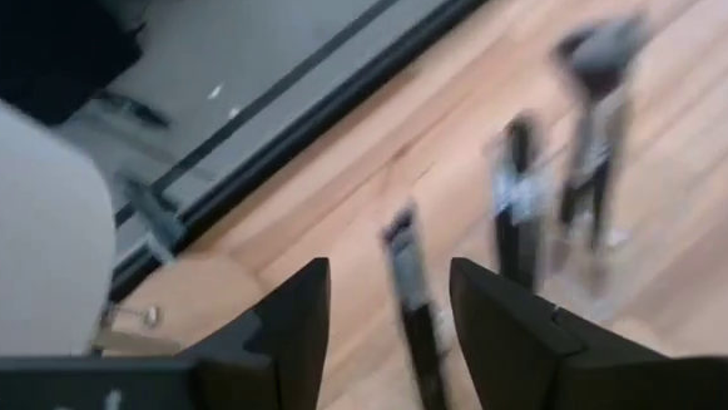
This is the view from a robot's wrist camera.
The nearer to the camera, of the spot at pixel x=516, y=359 and the spot at pixel x=74, y=16, is the spot at pixel x=516, y=359.
The spot at pixel x=63, y=55 lies at roughly 71.5 inches from the camera.
Between the spot at pixel x=717, y=220 and the spot at pixel x=30, y=1, the nearer to the camera turns out to be the spot at pixel x=717, y=220.
